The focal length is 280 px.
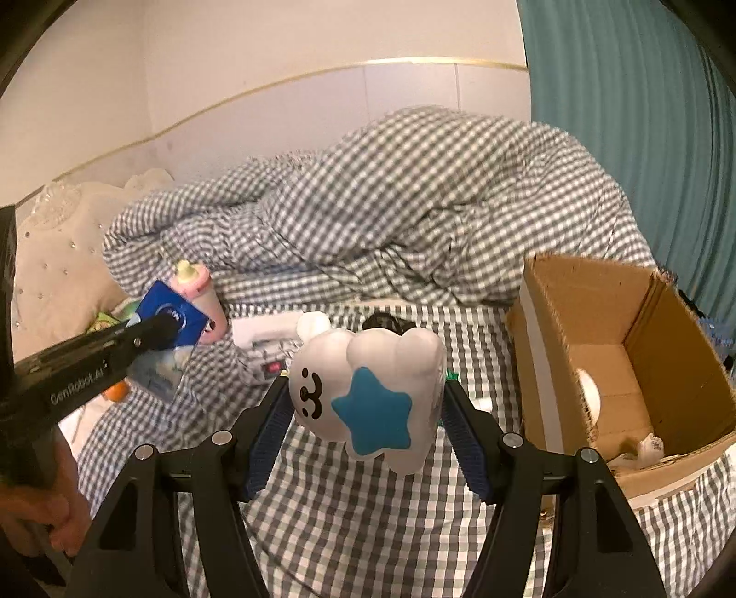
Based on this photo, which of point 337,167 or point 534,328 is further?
point 337,167

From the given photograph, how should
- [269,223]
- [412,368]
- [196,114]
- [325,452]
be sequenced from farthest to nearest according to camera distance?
[196,114] > [269,223] > [325,452] > [412,368]

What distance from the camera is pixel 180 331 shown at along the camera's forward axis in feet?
0.541

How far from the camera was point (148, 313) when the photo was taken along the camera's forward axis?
0.147 m

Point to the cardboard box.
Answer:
(644, 322)

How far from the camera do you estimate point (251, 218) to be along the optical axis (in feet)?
1.654

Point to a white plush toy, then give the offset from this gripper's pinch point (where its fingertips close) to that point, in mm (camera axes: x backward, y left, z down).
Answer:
(368, 391), offset (42, 1, -10)

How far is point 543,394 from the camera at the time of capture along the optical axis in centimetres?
20.9

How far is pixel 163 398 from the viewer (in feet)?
0.492

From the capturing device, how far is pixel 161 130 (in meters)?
1.122

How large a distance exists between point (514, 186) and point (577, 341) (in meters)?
0.270

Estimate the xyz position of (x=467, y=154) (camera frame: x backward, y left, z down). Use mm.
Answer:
(-378, -155, -241)

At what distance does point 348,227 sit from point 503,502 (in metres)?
0.451

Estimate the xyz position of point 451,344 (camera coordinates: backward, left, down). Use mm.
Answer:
(-412, -126, 53)

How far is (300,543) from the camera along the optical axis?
205 millimetres

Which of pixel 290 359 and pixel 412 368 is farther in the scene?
pixel 290 359

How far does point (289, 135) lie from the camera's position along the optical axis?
3.682 ft

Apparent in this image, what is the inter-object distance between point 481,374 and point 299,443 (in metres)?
0.252

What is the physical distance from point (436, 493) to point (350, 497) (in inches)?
3.56
